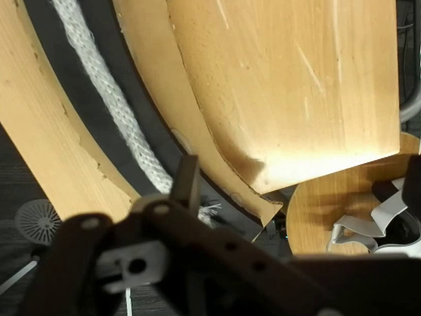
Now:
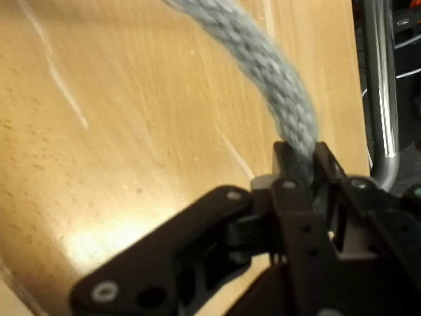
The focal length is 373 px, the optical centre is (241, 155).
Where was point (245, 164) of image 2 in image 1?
[309, 64]
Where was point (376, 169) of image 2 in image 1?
[411, 91]
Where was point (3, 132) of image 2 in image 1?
[192, 26]
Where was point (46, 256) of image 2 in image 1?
[200, 91]
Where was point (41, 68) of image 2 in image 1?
out of view
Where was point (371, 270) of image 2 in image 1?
on the gripper
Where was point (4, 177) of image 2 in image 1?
[189, 47]
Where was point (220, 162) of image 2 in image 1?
[294, 60]
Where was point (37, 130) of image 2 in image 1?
[206, 26]
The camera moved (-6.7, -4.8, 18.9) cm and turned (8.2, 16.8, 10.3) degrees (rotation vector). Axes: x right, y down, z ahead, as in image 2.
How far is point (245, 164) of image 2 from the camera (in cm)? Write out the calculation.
Same point in image 1: (309, 64)
Lens distortion: small
With the camera's turn undone = (309, 64) rotated by (-8.2, -16.8, -10.3) degrees = (187, 119)
Shift in x = 187 - 245 = -58 px
Pixels from centre = 187 - 241 = -54 px
Depth = (focal length * move right - pixels from centre * move ahead) / shift = (373 * (-6.7) - (-54) * 18.9) / (-58) = (-2499.1 - (-1020.6)) / (-58) = -1478.5 / (-58) = 25.5 cm
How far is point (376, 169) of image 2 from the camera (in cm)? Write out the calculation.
Same point in image 1: (411, 91)
Lens distortion: small
With the camera's turn undone = (411, 91) rotated by (-8.2, -16.8, -10.3) degrees = (282, 131)
Shift in x = 282 - 376 = -94 px
Pixels from centre = 282 - 241 = 41 px
Depth = (focal length * move right - pixels from centre * move ahead) / shift = (373 * (-6.7) - 41 * 18.9) / (-94) = (-2499.1 - 774.9) / (-94) = -3274 / (-94) = 34.8 cm
